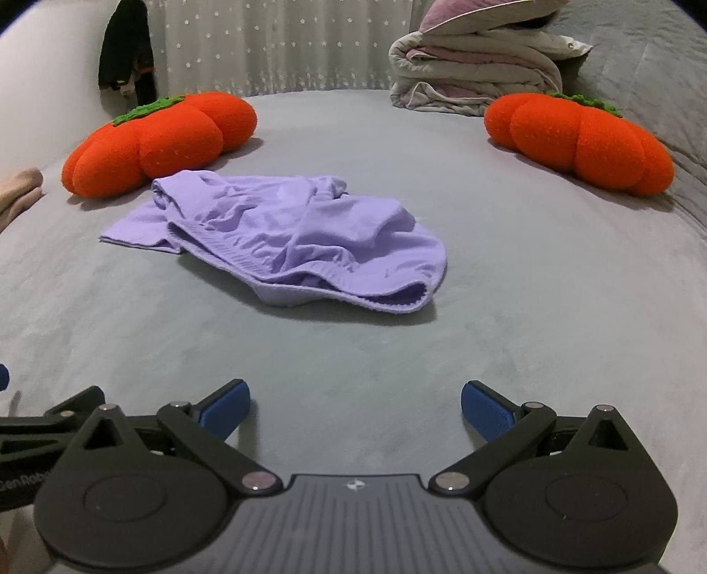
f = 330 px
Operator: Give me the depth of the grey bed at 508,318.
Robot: 0.205 m.
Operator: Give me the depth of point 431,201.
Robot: 0.332 m.
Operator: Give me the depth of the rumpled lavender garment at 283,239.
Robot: 0.236 m.
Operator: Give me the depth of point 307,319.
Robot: 0.207 m.
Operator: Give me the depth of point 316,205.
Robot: 0.229 m.
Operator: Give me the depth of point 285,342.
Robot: 0.193 m.
